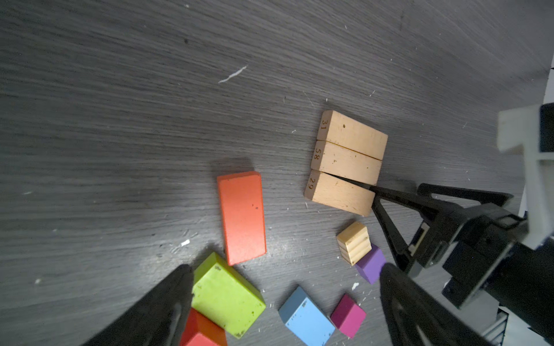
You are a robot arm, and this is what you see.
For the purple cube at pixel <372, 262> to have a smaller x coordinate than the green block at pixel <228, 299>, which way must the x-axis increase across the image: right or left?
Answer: Left.
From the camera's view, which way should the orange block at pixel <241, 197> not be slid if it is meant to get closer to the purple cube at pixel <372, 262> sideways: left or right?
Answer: Left.
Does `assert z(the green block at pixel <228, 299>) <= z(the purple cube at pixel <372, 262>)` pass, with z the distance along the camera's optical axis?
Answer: Yes.
